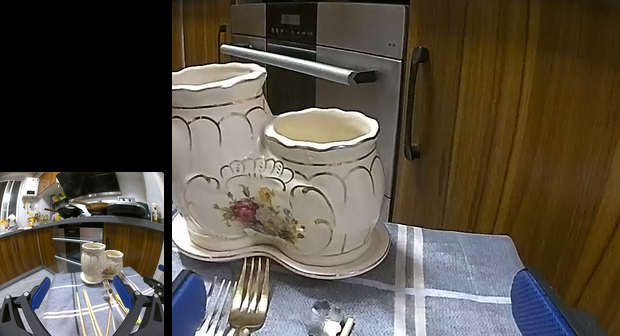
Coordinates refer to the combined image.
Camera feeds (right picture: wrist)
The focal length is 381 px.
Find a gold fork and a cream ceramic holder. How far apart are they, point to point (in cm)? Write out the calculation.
Gold fork: at (246, 308), depth: about 25.6 cm
Cream ceramic holder: at (268, 185), depth: about 25.3 cm
Offset in the image plane: about 9.3 cm
Depth offset = 25.6 - 25.3 = 0.3 cm
Straight-line distance = sqrt(offset in the image plane^2 + depth offset^2) = sqrt(9.3^2 + 0.3^2) = 9.3 cm
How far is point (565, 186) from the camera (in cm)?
35.8
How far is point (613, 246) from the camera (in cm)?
32.2
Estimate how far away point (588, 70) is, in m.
0.31
